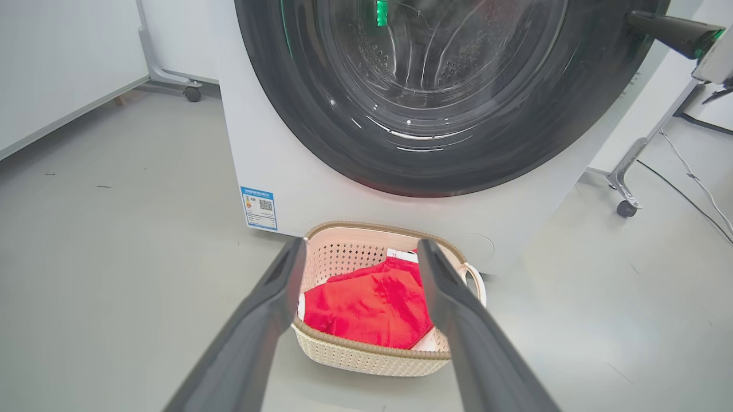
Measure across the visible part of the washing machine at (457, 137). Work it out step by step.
Actual size ≈ 57.5 cm
Edges: (229, 137), (607, 137)
Apparent size = 607 - 229 = 378 px
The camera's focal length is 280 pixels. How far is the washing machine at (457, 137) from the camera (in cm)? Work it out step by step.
Depth = focal length · actual size / apparent size = 280 · 57.5 / 378 = 42.6 cm
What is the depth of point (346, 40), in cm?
38.0
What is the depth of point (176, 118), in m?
0.96
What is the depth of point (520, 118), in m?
0.36
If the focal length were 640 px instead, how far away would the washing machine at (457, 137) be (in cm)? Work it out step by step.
Depth = focal length · actual size / apparent size = 640 · 57.5 / 378 = 97.4 cm
